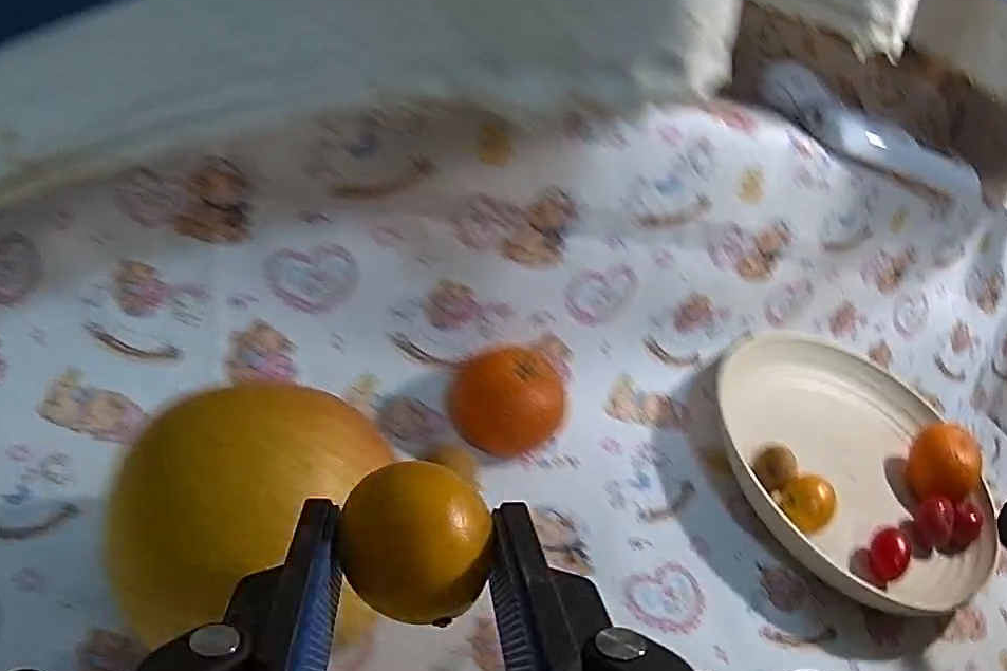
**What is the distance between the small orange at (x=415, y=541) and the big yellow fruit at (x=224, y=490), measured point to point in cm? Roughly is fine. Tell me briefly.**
6 cm

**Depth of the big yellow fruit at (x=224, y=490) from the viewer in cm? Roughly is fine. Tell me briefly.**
Approximately 14 cm.

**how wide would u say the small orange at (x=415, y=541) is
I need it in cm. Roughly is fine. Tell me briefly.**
About 3 cm.

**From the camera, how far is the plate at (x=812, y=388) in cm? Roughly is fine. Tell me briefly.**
Looks like 33 cm.

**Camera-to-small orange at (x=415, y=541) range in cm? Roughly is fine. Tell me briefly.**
The depth is 11 cm.

